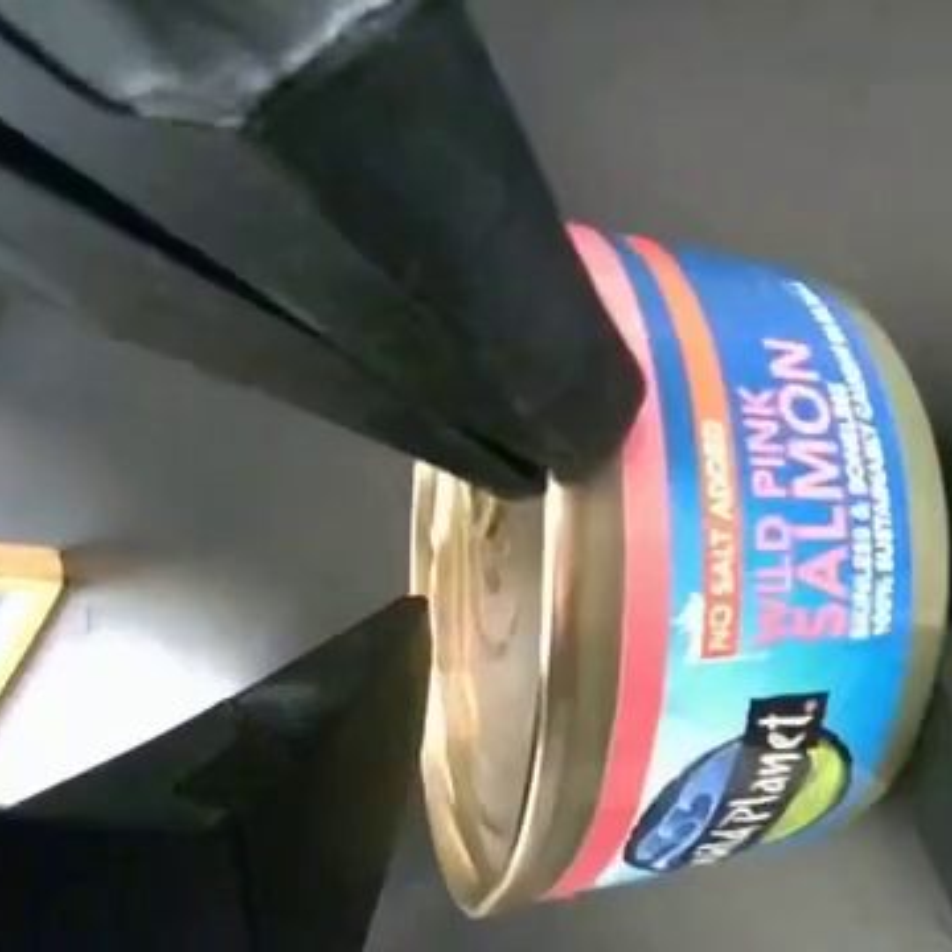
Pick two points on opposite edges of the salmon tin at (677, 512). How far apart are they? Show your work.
Actual size ≈ 6.5 cm
Edges: (663, 247), (697, 865)
Size in the image = √((697 − 663)² + (865 − 247)²) = 619 px
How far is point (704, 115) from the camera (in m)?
0.170
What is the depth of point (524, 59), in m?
0.210
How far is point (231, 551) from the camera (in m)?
0.257
